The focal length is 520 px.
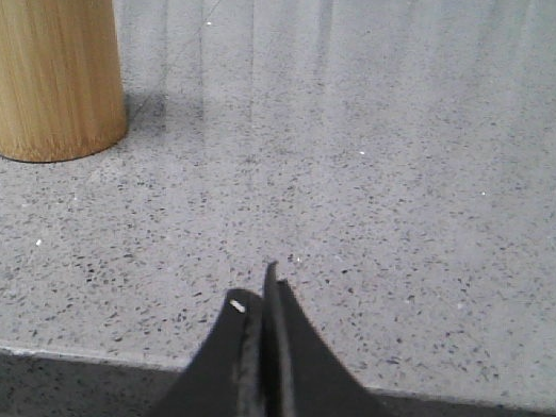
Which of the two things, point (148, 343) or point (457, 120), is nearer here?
point (148, 343)

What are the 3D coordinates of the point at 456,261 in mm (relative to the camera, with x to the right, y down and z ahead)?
(77, 23, 234)

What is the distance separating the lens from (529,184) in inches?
11.48

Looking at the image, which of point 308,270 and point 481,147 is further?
point 481,147

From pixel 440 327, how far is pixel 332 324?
0.040 m

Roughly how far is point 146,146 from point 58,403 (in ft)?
0.528

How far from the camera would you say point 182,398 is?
0.242 ft

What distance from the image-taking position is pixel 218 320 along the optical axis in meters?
0.097

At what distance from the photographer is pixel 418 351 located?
191 millimetres

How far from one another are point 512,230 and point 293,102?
0.583 feet

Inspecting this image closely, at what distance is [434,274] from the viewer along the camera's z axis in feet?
0.740

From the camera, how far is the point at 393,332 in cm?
19.8

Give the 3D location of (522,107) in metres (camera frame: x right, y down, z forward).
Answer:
(0.172, -0.071, 0.380)

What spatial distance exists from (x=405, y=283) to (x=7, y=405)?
0.521 ft

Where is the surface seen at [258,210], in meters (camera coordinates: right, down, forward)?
(-0.010, 0.001, 0.260)

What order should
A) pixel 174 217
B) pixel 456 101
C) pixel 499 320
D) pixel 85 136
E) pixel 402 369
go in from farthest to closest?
pixel 456 101 > pixel 85 136 > pixel 174 217 > pixel 499 320 > pixel 402 369

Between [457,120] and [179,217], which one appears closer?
[179,217]

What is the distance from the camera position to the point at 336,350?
189 millimetres

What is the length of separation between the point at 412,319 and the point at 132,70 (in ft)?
1.027

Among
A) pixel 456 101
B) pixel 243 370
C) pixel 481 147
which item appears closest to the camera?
pixel 243 370

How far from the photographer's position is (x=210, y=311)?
0.661 ft

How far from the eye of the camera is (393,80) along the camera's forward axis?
41.9 centimetres

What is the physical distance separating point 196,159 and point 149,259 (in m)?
0.091
